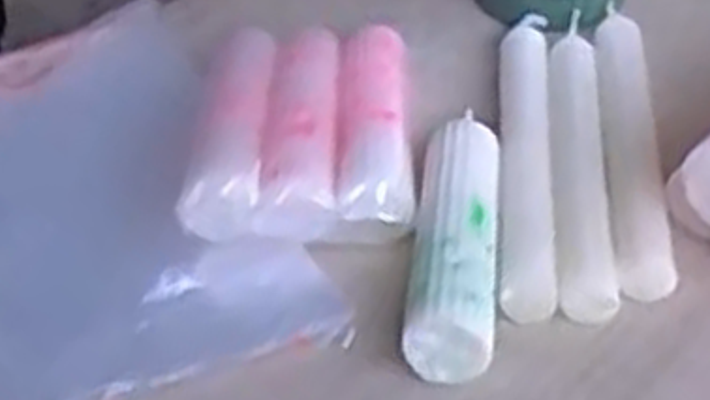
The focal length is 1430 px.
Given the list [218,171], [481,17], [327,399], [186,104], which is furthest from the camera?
[481,17]

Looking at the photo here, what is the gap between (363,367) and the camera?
1.826 ft

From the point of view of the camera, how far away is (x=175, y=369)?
0.561m

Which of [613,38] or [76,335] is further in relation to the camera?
[613,38]

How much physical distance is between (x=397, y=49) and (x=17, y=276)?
21.5 centimetres

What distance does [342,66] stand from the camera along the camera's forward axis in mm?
677

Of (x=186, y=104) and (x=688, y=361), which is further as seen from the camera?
(x=186, y=104)

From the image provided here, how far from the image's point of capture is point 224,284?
0.595 metres

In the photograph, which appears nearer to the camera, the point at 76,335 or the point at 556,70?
the point at 76,335

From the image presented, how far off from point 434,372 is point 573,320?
0.201 ft

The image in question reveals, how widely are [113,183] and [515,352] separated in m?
0.207

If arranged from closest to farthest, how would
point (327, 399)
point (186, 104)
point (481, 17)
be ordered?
point (327, 399) < point (186, 104) < point (481, 17)

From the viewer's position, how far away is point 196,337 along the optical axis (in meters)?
0.575

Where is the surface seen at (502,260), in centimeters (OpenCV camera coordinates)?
(5.8, 2.4, 57.5)

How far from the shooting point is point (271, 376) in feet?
1.826

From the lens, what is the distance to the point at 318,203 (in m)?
0.600

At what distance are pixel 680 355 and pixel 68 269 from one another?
0.251 metres

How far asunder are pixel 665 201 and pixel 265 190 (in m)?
0.167

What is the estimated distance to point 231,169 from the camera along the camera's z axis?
0.603m

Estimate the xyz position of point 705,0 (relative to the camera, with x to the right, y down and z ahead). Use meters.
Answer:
(0.180, -0.103, 0.748)

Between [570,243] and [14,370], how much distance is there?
22.6cm

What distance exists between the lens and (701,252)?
0.592 meters

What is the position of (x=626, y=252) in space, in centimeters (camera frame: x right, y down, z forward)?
(10.7, 2.0, 57.4)
